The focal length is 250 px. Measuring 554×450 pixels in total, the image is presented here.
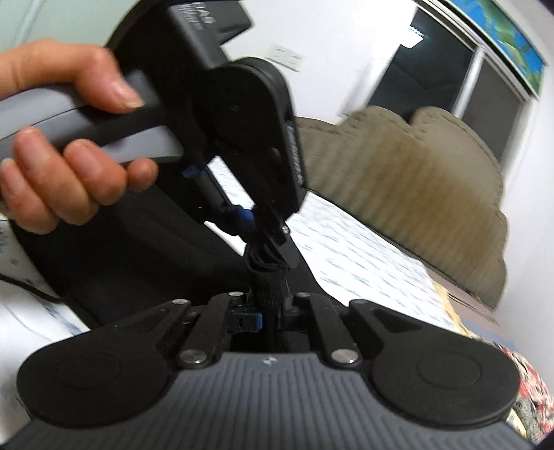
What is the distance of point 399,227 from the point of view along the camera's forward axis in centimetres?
121.2

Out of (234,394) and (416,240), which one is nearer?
(234,394)

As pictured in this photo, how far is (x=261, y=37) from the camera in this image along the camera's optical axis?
1040 mm

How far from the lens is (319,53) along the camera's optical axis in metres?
1.045

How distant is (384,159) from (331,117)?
1.057 feet

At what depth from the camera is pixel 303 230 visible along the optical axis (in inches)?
19.74

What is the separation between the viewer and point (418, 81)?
1097 millimetres

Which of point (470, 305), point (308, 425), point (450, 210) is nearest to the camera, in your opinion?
point (308, 425)

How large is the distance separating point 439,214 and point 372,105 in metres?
0.677

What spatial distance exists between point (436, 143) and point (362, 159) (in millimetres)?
427

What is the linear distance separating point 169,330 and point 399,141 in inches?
50.13

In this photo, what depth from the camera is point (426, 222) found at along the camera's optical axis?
1191 millimetres

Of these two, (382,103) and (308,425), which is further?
(382,103)

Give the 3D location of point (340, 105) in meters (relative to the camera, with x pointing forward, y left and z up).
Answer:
(1.113, -0.347, 0.537)

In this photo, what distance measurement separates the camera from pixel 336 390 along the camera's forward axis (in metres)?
0.044

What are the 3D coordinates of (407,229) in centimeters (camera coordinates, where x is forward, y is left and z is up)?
(121.0, -72.5, -5.5)

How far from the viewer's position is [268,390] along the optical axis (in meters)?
0.045

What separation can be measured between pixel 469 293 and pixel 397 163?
1108mm

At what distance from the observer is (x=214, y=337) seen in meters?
0.064

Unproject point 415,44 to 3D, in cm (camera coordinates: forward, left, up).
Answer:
(102.9, -82.8, 97.7)

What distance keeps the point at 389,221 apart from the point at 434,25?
1255 millimetres

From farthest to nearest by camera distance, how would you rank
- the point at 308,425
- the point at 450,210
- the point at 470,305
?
1. the point at 450,210
2. the point at 470,305
3. the point at 308,425

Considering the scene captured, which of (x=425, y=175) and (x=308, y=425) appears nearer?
(x=308, y=425)
